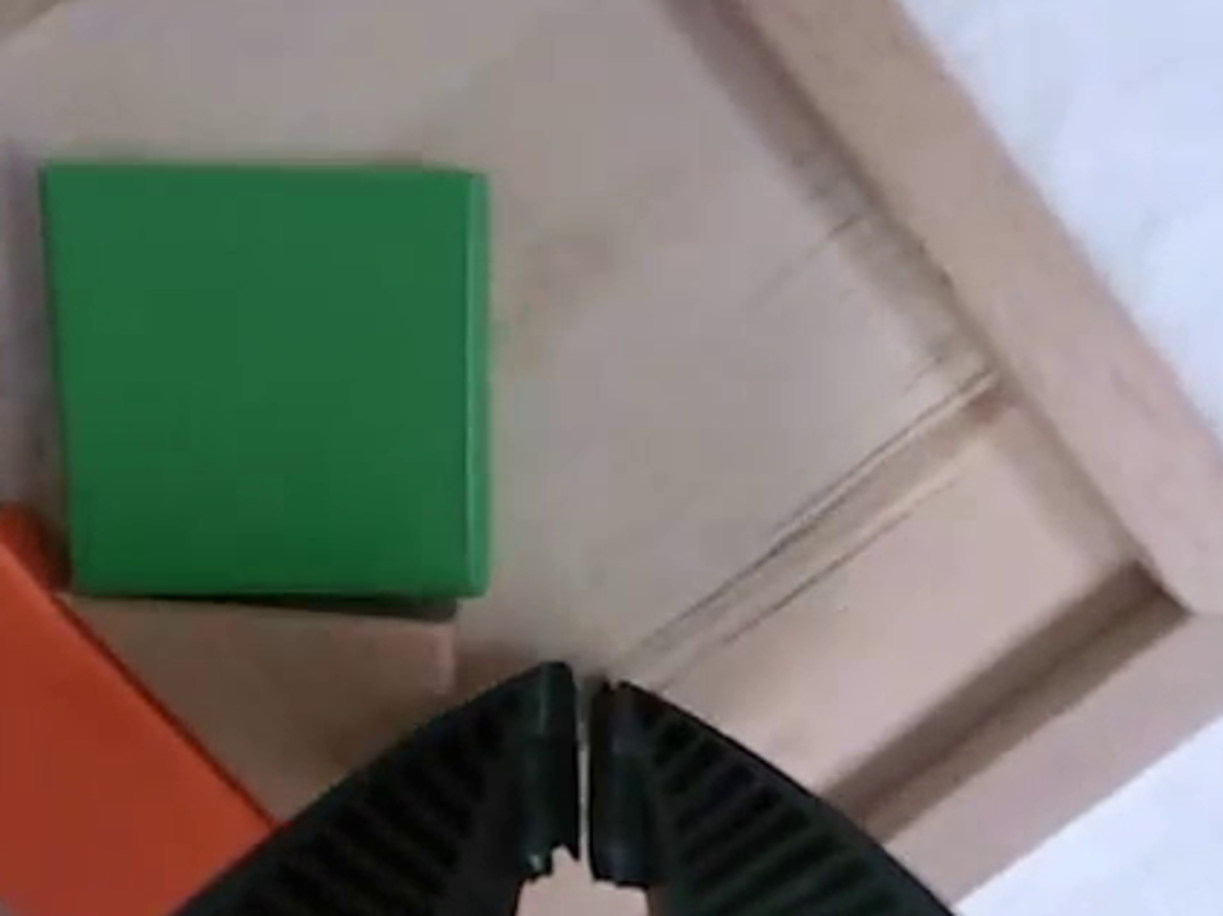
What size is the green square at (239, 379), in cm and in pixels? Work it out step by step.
Physical size ≈ 3.6 cm
Edges: (59, 379), (487, 379)
Size in pixels = 487 - 59 = 428 px
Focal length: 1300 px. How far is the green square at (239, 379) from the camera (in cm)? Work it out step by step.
Distance = focal length * physical size / size in pixels = 1300 * 3.6 / 428 = 10.9 cm
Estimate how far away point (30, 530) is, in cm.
11.8
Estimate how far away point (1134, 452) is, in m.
0.118
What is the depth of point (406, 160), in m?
0.111
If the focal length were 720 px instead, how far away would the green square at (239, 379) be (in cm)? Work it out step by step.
Distance = focal length * physical size / size in pixels = 720 * 3.6 / 428 = 6.1 cm
